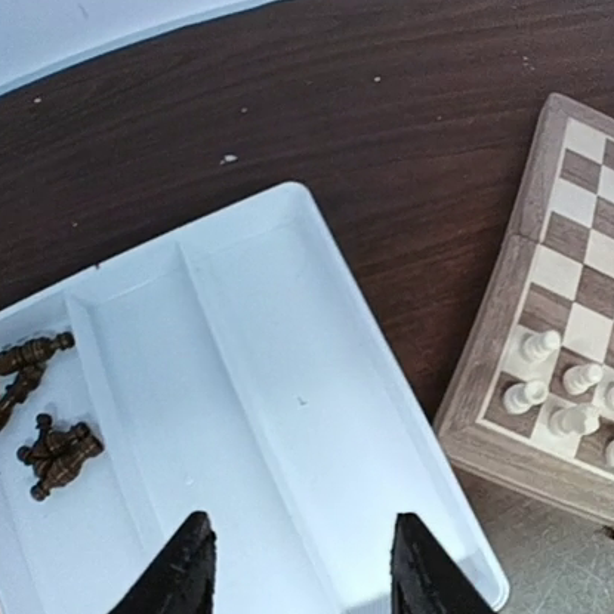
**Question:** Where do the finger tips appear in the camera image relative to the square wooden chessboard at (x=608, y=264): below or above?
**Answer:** below

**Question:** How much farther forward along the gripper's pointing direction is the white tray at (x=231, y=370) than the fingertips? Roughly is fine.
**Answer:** roughly 17 centimeters

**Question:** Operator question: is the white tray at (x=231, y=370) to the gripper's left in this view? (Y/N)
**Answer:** Y

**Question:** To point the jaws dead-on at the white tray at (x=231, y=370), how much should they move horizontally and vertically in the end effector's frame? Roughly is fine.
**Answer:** left: 4 centimeters and down: 8 centimeters

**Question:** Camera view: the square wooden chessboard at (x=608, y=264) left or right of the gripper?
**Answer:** right

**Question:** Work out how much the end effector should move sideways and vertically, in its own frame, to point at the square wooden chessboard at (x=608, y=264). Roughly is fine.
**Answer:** right: 20 centimeters and down: 2 centimeters

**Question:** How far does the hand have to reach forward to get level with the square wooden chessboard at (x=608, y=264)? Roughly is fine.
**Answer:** roughly 20 centimeters

